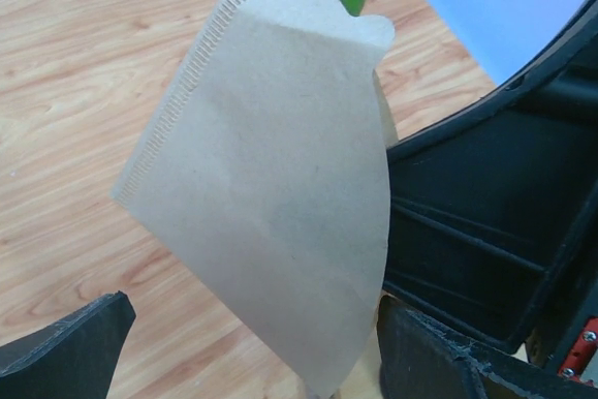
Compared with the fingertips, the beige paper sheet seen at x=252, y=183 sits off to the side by 0.1 cm right.
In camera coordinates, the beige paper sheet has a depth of 14.6 cm.
